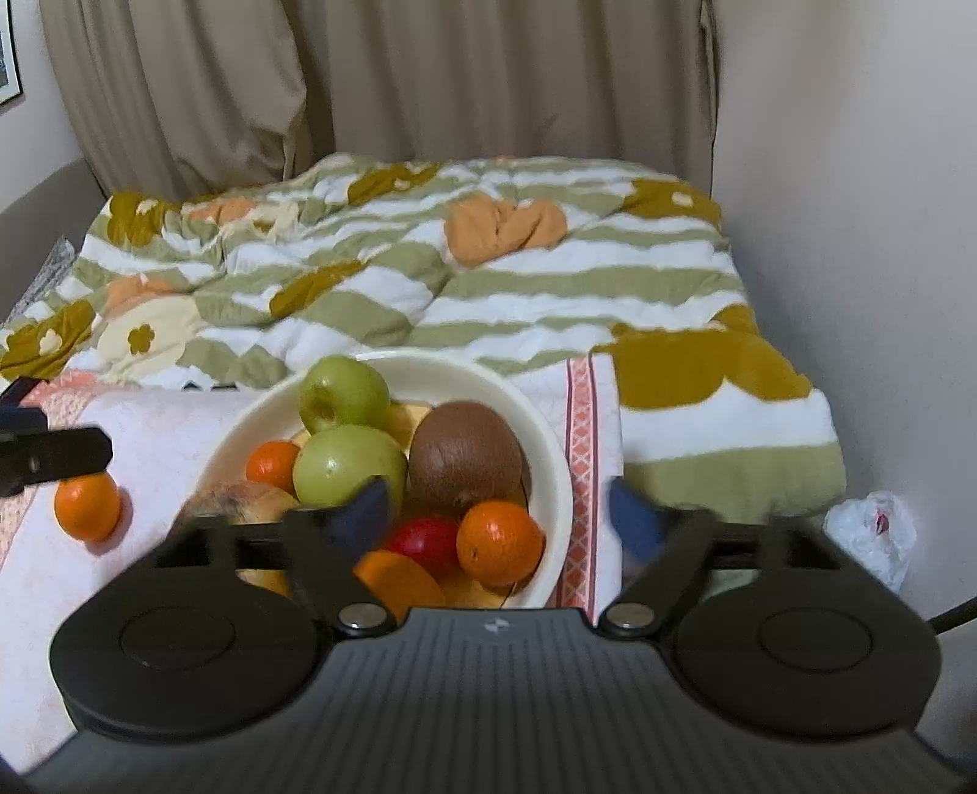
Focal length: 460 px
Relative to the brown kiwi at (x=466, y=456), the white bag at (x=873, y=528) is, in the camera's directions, 0.49 m to the right, 0.15 m down and 0.20 m forward.
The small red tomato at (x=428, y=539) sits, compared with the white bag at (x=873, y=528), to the left in the photo.
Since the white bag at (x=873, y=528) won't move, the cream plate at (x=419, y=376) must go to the right in the image to meet it.
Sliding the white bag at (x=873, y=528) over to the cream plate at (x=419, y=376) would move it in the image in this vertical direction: up.
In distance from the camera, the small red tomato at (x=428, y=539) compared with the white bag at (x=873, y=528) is closer.
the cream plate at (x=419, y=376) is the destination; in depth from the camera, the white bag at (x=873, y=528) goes closer
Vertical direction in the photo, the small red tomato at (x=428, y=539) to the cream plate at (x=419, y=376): up.
